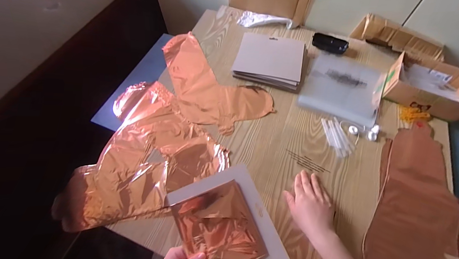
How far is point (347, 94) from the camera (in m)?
0.62
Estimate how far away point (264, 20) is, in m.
0.74
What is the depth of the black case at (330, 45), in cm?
71.2
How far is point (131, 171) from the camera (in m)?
0.53
